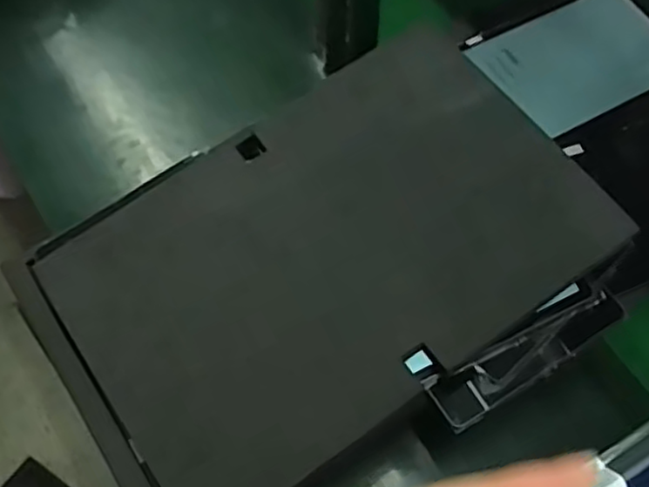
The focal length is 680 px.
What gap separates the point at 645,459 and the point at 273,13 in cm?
81.0

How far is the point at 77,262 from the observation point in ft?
1.77

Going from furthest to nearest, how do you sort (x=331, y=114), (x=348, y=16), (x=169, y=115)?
1. (x=169, y=115)
2. (x=348, y=16)
3. (x=331, y=114)

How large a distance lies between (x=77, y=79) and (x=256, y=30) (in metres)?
0.22

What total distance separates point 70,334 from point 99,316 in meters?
0.03

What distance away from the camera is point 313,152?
56.3cm

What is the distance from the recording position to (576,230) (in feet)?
1.66

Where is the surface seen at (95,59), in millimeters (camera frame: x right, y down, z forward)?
(-280, -223, 886)

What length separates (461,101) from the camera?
56.4 centimetres

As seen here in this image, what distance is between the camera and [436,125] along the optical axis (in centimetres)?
55.8

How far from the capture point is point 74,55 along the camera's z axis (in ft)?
2.92

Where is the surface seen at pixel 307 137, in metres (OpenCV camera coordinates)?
(-0.012, -0.085, 0.566)

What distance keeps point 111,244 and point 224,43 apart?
0.42m

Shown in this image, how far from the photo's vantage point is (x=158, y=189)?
56.7 centimetres

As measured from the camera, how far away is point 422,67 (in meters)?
0.58

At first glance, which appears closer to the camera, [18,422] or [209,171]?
[209,171]

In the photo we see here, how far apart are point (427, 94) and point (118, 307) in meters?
0.30

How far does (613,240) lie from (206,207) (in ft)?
1.03

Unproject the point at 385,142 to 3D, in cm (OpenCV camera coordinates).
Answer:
(5.0, -8.0, 55.7)

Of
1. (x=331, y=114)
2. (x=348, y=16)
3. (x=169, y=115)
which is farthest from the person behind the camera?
(x=169, y=115)

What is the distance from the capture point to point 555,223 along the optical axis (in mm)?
511

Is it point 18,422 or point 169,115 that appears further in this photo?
point 18,422

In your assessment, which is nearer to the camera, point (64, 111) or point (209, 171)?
point (209, 171)
